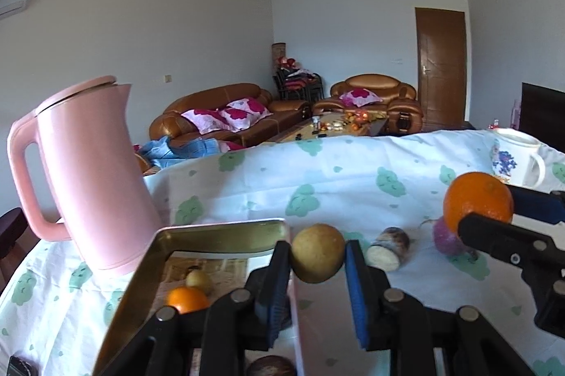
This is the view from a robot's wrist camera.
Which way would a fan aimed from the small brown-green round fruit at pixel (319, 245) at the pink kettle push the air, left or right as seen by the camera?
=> left
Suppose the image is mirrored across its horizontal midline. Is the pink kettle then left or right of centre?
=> left
